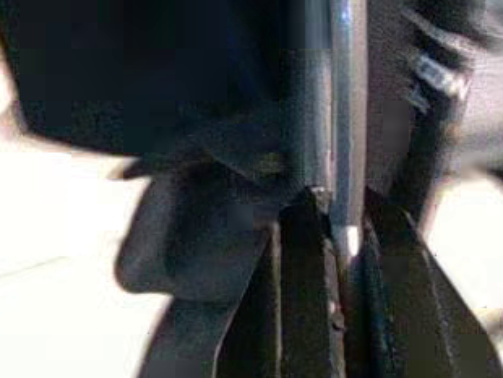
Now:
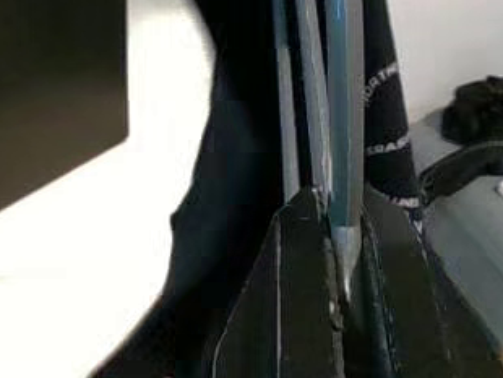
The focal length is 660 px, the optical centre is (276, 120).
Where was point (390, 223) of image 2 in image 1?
on the gripper
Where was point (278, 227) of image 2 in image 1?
on the gripper
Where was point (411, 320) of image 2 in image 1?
on the gripper
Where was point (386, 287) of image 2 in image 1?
on the gripper
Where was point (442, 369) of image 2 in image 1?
on the gripper
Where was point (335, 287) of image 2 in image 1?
on the gripper
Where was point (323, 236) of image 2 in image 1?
on the gripper
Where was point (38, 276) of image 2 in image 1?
out of view
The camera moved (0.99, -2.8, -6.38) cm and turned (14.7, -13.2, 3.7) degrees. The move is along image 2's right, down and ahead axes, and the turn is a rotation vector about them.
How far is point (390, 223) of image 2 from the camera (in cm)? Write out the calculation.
In image 1: it moves with the camera, so can't triangulate
Depth ≈ 8.3 cm
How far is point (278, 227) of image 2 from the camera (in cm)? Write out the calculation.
In image 1: it moves with the camera, so can't triangulate
Depth ≈ 8.2 cm
